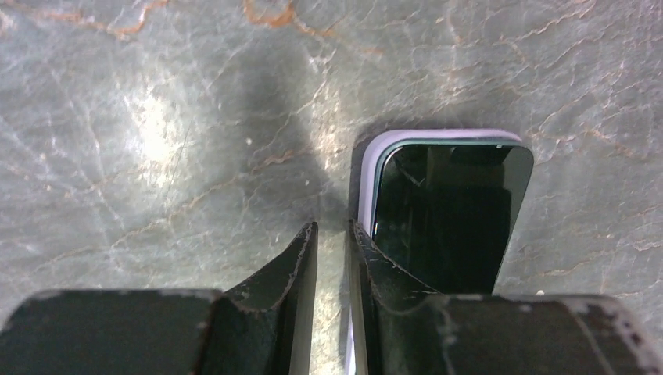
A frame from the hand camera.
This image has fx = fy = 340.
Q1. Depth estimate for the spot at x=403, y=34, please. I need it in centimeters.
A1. ~12.9 centimeters

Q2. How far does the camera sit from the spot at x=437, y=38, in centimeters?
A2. ~13.3 centimeters

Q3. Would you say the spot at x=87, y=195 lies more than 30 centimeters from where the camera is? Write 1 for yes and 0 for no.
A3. 0

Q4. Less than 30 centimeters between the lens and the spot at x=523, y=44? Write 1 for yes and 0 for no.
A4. 1

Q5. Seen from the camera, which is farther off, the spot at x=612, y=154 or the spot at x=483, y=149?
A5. The spot at x=612, y=154

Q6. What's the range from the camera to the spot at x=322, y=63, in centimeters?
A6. ~12.6 centimeters

